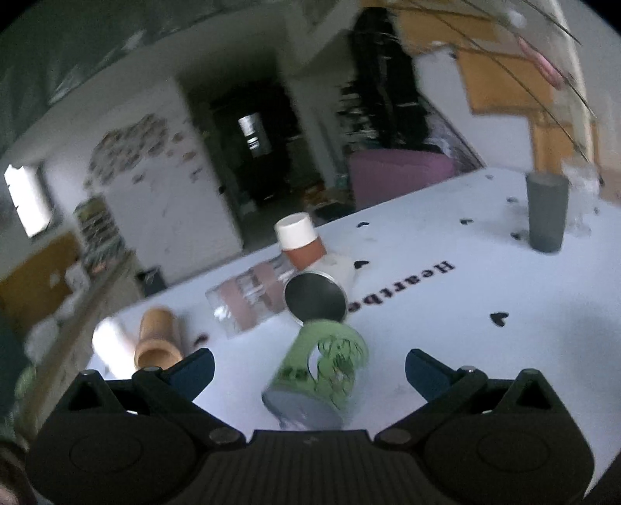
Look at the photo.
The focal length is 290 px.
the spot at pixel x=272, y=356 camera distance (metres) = 0.349
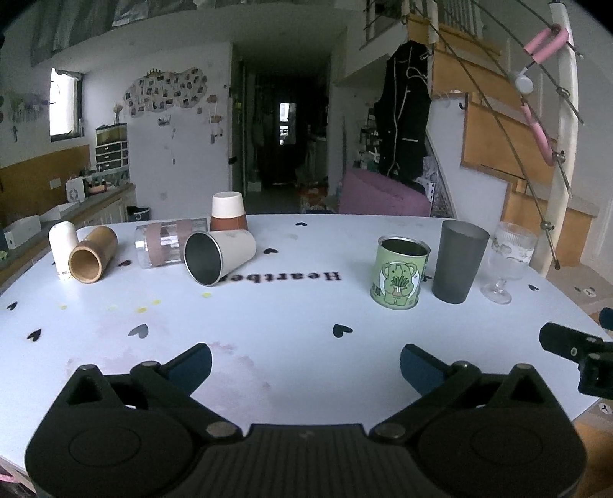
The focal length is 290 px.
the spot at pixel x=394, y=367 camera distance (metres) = 0.280
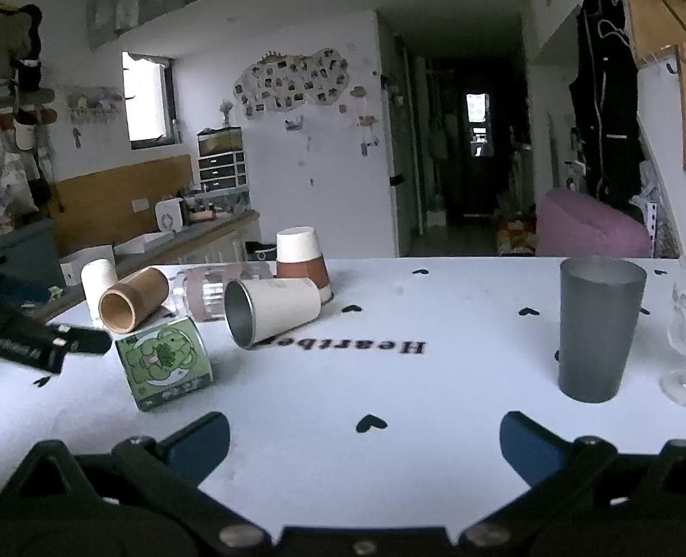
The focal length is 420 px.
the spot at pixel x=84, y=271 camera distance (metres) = 0.575
